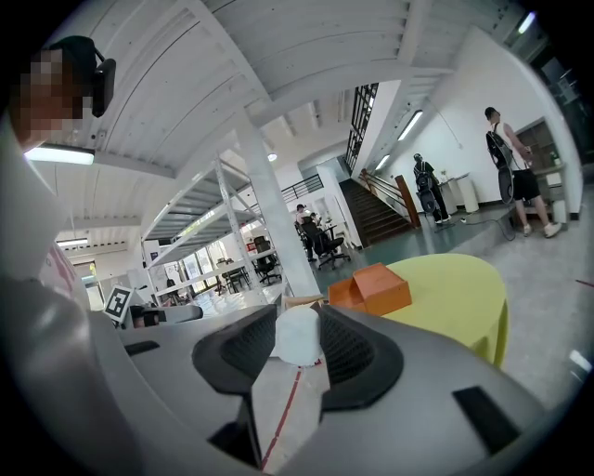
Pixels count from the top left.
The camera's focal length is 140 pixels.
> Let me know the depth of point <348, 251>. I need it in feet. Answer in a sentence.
The z-distance from the camera to point <348, 251> is 11.1 ft.
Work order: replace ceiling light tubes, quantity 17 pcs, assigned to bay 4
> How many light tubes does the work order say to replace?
The work order says to replace 17 pcs.
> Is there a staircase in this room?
Yes, there is.
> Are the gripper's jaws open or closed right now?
Partly open, with something whitish between them.
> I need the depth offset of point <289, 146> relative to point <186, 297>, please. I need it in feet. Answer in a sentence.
The range offset of point <289, 146> beyond point <186, 297> is 8.5 ft.
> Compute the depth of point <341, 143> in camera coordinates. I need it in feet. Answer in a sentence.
The range from the camera to point <341, 143> is 21.8 ft.
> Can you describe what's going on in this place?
This is a bright, white-walled indoor workspace seen through a wide fisheye lens, with gripper jaws in the foreground. A few people are around the room, some standing on the right and one near the desks and chairs at the back. There is also a table with a yellow-green top, a staircase and a tall metal frame.
